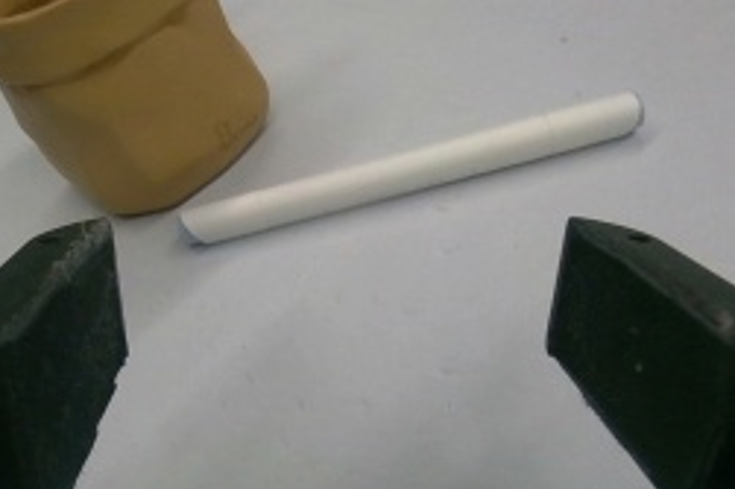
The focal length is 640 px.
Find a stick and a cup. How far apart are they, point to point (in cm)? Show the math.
Stick: pixel (414, 168), depth ≈ 19.2 cm
Cup: pixel (109, 74), depth ≈ 18.1 cm
Gap across the image ≈ 9.2 cm
Depth gap = 19.2 - 18.1 = 1.1 cm
Straight-line distance = √(gap across the image² + depth gap²) = √(9.2² + 1.1²) = 9.3 cm
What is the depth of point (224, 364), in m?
0.175
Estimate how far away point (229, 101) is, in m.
0.210
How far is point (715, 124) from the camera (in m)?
0.184
